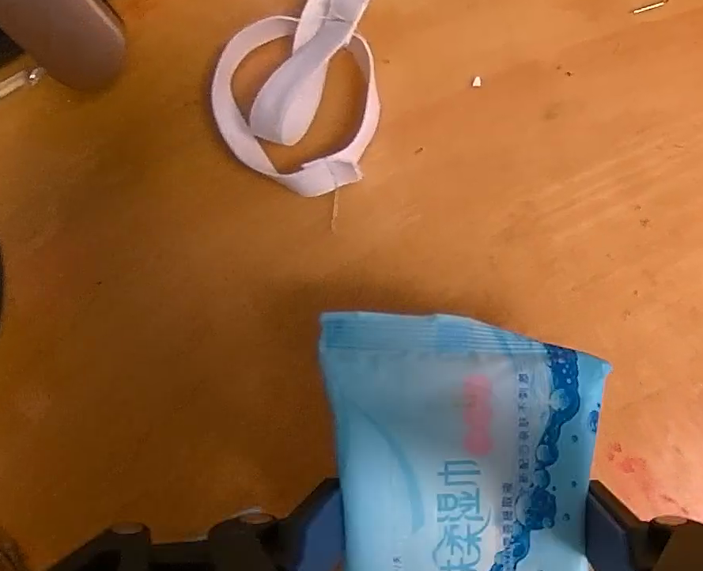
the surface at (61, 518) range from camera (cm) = 21.3
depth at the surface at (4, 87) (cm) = 25.6
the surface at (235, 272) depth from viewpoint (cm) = 21.0
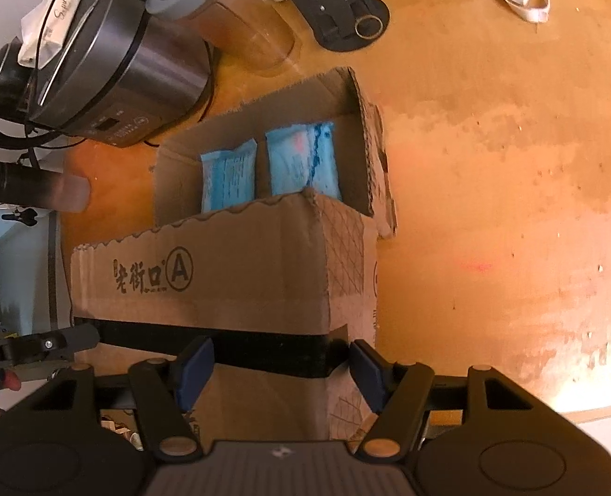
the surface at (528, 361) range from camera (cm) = 23.2
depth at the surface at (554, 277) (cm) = 22.8
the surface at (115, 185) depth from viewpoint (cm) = 50.5
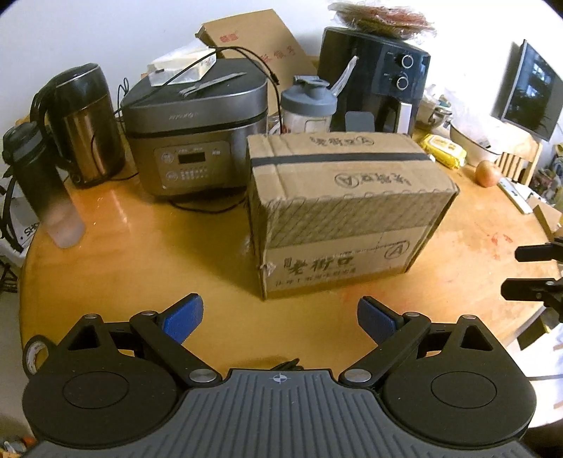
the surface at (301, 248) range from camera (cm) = 25.1
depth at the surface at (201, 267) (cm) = 34.6
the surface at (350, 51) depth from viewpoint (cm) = 44.1
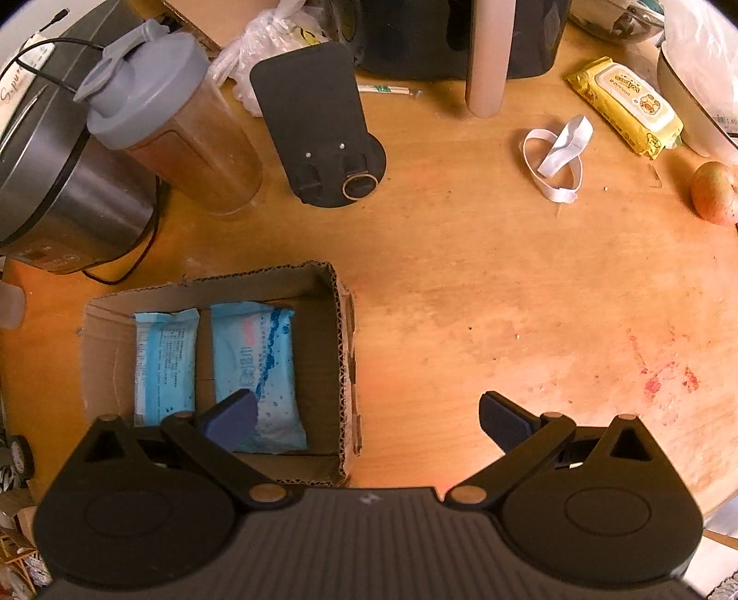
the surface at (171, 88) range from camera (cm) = 13.7
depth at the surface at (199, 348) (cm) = 27.2
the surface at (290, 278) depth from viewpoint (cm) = 22.1
